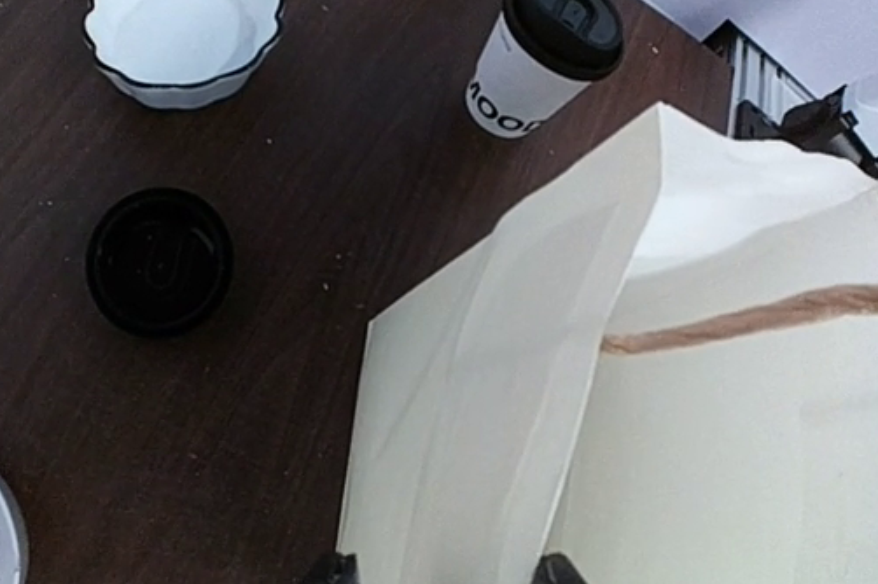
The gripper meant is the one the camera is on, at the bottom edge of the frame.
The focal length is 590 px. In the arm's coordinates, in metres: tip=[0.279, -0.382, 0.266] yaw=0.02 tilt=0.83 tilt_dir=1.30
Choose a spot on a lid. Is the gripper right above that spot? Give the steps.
Lid: pixel (161, 249)
Going straight down, the gripper lands at: (312, 512)
Gap right in the image ≈ -0.104 m
Gap up in the image ≈ 0.147 m
Image right, in the arm's axes = (cos(yaw), sin(yaw)) = (cos(0.02), sin(0.02)) = (1.000, 0.020)
Image up, in the arm's axes = (-sin(yaw), cos(yaw)) = (-0.020, 1.000)
Move = gap right · image right + gap up · image up = -0.104 · (1.000, 0.020) + 0.147 · (-0.020, 1.000) = (-0.107, 0.145) m
Target = tip + move = (0.279, -0.382) + (-0.107, 0.145) = (0.172, -0.237) m
Distance to move = √((-0.107)² + 0.145²) = 0.180 m
Lined up (within 0.02 m)? 0.180 ≥ 0.02, so no
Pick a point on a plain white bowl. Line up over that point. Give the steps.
Plain white bowl: pixel (184, 21)
Going straight down, the gripper lands at: (312, 512)
Gap right in the image ≈ -0.128 m
Gap up in the image ≈ 0.323 m
Image right, in the arm's axes = (cos(yaw), sin(yaw)) = (cos(0.02), sin(0.02)) = (1.000, 0.020)
Image up, in the arm's axes = (-sin(yaw), cos(yaw)) = (-0.020, 1.000)
Move = gap right · image right + gap up · image up = -0.128 · (1.000, 0.020) + 0.323 · (-0.020, 1.000) = (-0.134, 0.320) m
Target = tip + move = (0.279, -0.382) + (-0.134, 0.320) = (0.145, -0.062) m
Distance to move = √((-0.134)² + 0.320²) = 0.347 m
Already lined up (within 0.02 m)? 0.347 ≥ 0.02, so no
